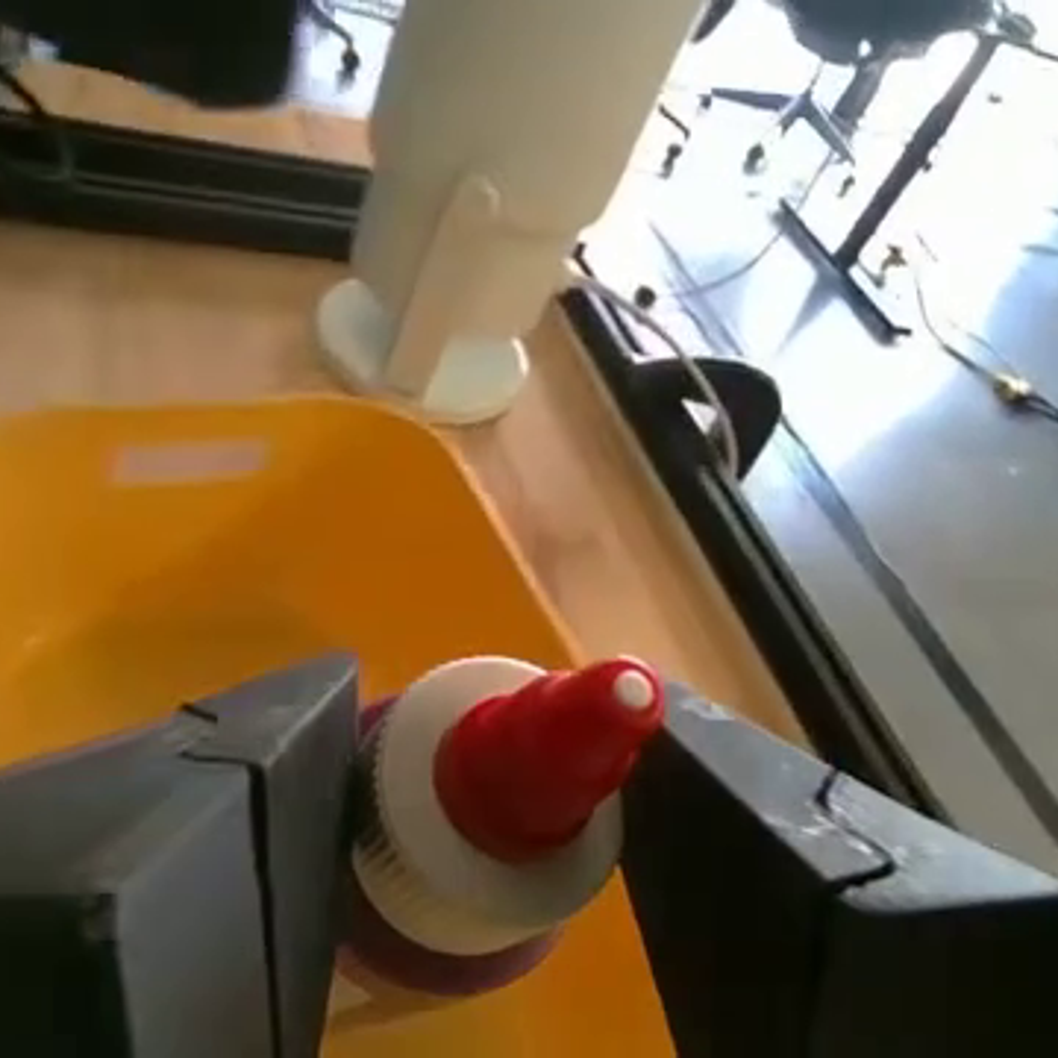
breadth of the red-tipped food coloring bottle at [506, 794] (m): 0.025
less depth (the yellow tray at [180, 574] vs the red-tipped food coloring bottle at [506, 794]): red-tipped food coloring bottle
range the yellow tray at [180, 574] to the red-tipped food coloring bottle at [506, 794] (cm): 23.0
